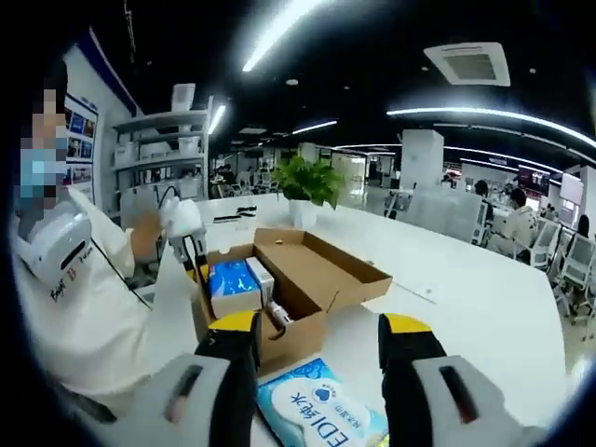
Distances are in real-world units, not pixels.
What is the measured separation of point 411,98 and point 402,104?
350 mm

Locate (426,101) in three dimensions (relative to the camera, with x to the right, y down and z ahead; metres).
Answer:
(2.019, -2.247, 2.540)

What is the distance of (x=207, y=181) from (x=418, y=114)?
435.4 centimetres

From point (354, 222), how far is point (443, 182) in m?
4.908

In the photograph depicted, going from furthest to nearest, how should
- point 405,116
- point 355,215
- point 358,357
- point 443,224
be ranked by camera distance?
point 405,116 → point 355,215 → point 443,224 → point 358,357

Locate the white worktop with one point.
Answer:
[484,307]

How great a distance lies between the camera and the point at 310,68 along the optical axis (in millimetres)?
2226

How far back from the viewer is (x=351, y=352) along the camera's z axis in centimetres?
27.2

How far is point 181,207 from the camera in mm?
307

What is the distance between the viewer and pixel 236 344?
2.90 inches

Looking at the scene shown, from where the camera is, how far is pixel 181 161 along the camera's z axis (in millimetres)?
1930

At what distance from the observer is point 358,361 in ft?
0.823

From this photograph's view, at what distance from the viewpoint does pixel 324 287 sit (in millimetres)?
328

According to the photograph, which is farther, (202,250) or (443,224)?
(443,224)

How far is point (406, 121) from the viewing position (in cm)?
393.1

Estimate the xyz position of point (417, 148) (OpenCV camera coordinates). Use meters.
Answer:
(2.775, -2.117, 4.426)

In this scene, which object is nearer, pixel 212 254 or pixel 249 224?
pixel 212 254

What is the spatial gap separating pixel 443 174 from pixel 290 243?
553.3cm
